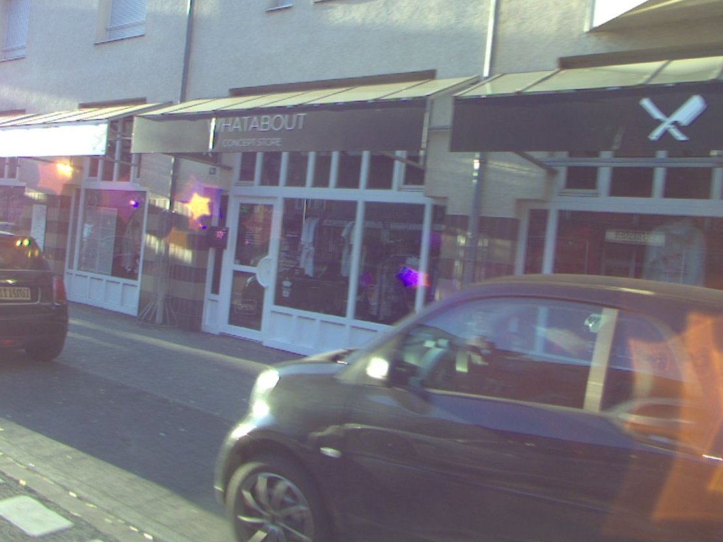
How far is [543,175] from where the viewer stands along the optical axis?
24.1 feet

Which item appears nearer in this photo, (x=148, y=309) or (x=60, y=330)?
(x=60, y=330)

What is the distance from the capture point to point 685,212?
6899 mm

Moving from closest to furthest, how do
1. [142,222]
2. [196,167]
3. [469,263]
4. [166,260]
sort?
[469,263] < [196,167] < [166,260] < [142,222]

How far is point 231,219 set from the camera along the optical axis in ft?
32.9

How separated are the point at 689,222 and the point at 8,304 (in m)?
6.88

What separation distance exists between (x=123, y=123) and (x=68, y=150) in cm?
113

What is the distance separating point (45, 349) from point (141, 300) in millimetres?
4647

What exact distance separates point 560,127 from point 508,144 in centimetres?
46

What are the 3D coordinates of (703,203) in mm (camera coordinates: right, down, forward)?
(3297, -642, 6816)

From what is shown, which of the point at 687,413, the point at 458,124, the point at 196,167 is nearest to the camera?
the point at 687,413

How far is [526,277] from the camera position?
7.69 meters

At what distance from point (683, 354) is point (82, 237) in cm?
1170

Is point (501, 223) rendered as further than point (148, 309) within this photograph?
No

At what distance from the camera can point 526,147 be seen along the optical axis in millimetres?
6112

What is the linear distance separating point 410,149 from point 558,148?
1.45m

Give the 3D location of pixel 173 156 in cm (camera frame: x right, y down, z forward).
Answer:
(-256, -149, 849)

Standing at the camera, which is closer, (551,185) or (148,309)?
(551,185)

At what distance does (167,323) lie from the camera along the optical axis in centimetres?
1028

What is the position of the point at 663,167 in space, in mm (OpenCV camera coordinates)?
(2746, -922, 6378)

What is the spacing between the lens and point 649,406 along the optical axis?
242cm

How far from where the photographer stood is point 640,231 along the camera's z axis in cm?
1301

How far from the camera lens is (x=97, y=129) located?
31.0ft
